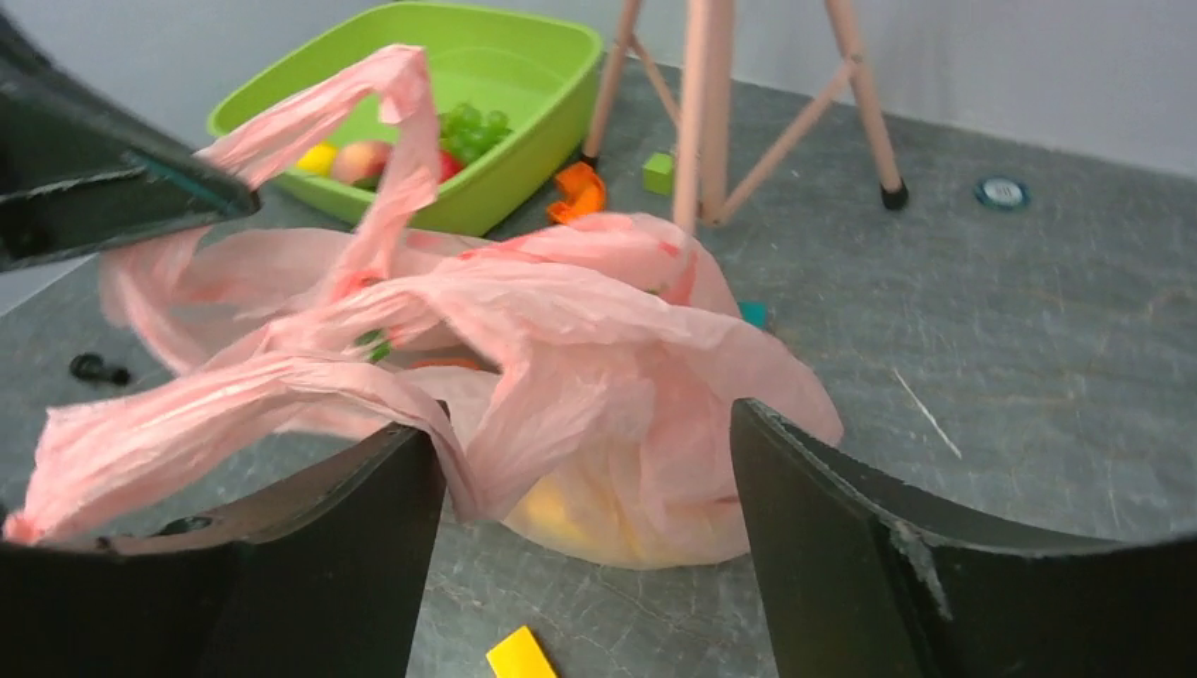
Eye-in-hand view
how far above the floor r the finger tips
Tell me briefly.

The drop is 8.8 inches.

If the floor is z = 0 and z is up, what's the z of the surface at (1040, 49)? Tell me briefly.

Its height is 2.9 inches.

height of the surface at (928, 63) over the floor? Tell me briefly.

It's 1.9 inches up.

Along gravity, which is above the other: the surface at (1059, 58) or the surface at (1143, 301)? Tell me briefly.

It's the surface at (1059, 58).

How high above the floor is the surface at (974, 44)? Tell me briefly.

It's 2.8 inches up.

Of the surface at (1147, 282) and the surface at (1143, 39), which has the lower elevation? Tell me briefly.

It's the surface at (1147, 282).

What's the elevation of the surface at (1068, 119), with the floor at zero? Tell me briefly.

Its height is 0.9 inches.

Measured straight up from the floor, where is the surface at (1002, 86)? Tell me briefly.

Its height is 1.6 inches.

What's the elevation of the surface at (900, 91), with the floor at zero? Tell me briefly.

Its height is 0.7 inches.

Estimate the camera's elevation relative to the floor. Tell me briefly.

The camera is at 13.7 inches.

